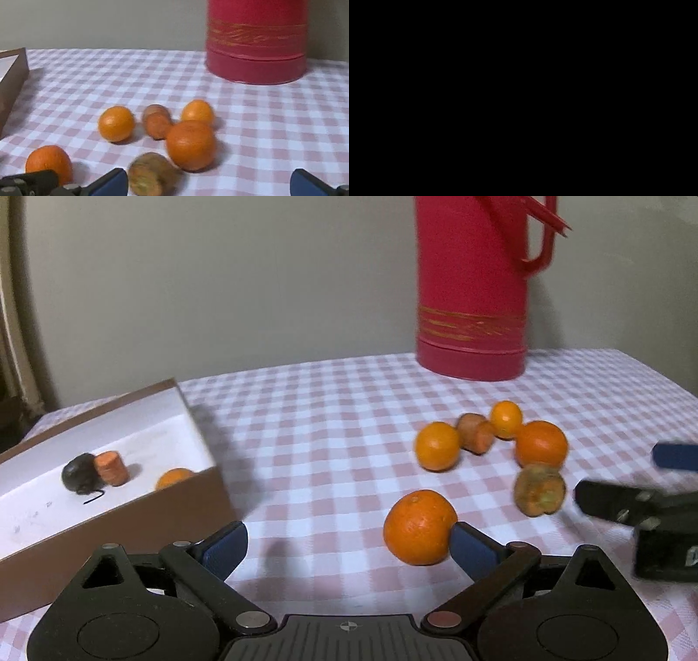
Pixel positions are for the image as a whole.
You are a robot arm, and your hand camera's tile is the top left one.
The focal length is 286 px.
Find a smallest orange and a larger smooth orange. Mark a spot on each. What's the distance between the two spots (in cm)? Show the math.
Smallest orange: at (198, 112), depth: about 26.3 cm
Larger smooth orange: at (190, 145), depth: about 21.1 cm
Offset across the image: about 2.3 cm
Depth offset = 26.3 - 21.1 = 5.2 cm
Straight-line distance = sqrt(offset across the image^2 + depth offset^2) = sqrt(2.3^2 + 5.2^2) = 5.7 cm
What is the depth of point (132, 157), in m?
0.241
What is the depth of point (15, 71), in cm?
34.0
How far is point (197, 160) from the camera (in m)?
0.212
